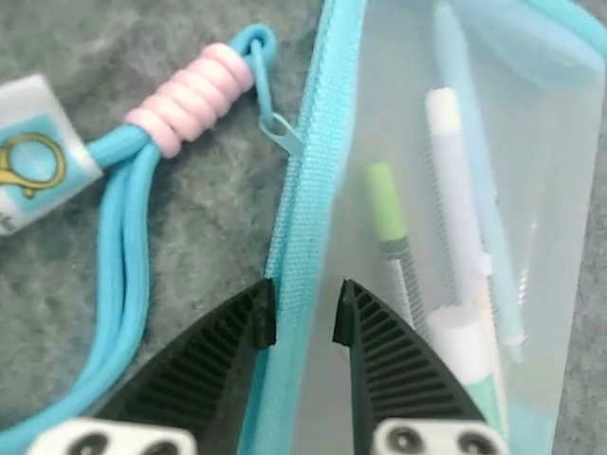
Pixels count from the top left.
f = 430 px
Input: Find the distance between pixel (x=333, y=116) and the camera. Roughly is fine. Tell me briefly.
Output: About 5 in from the camera.
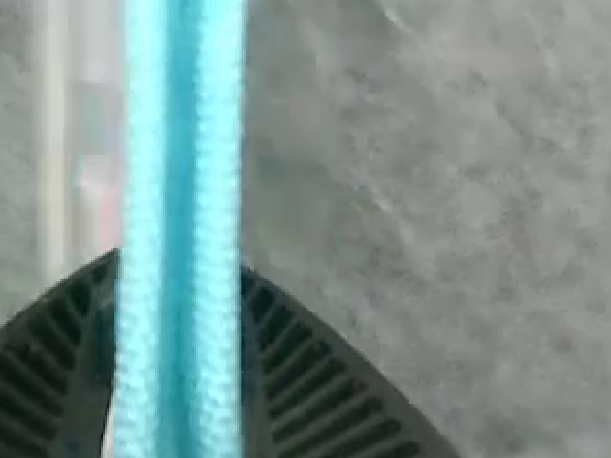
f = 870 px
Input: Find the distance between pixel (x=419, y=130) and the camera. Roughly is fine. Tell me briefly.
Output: About 8 in from the camera.
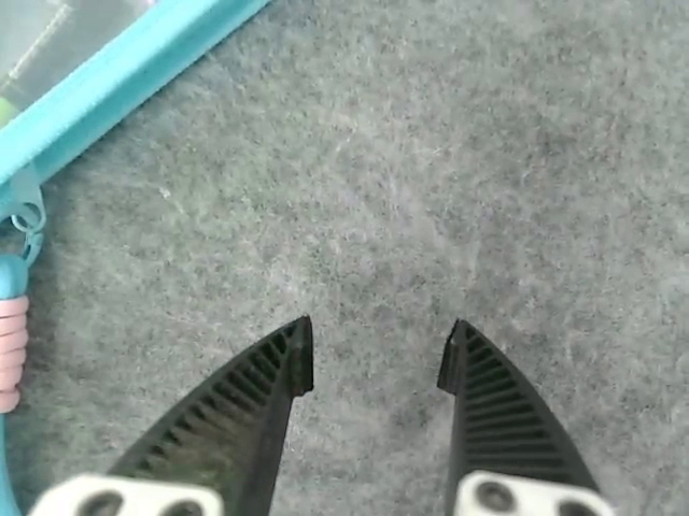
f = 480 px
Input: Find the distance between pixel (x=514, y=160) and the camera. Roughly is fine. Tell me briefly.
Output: About 7 in from the camera.
